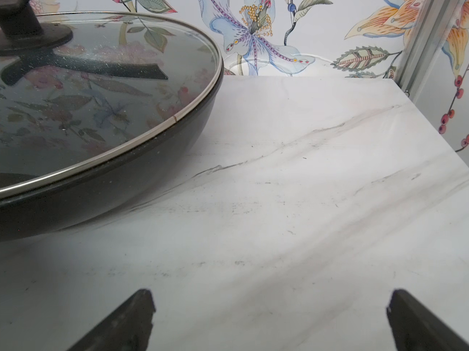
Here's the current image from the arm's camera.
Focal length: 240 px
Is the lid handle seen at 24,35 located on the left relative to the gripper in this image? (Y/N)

Y.

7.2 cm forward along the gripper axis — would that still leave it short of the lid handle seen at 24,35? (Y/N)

Y.

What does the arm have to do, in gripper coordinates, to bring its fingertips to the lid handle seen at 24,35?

Left by 18.5 cm, up by 8.9 cm, forward by 13.7 cm.

